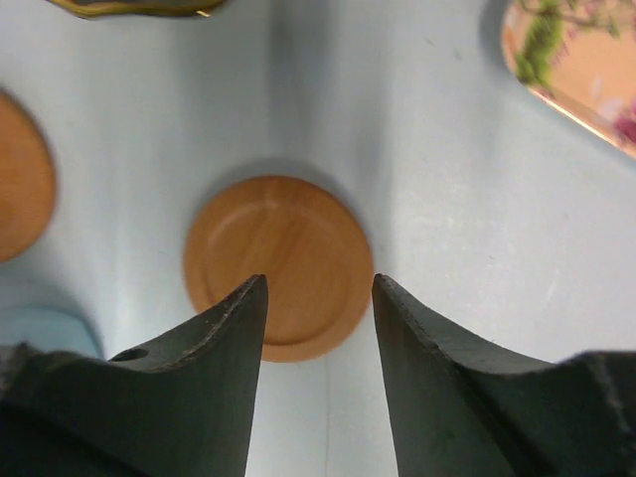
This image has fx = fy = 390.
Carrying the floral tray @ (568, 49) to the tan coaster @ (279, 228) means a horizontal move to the left in the frame.
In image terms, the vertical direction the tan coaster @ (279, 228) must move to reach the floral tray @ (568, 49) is up.
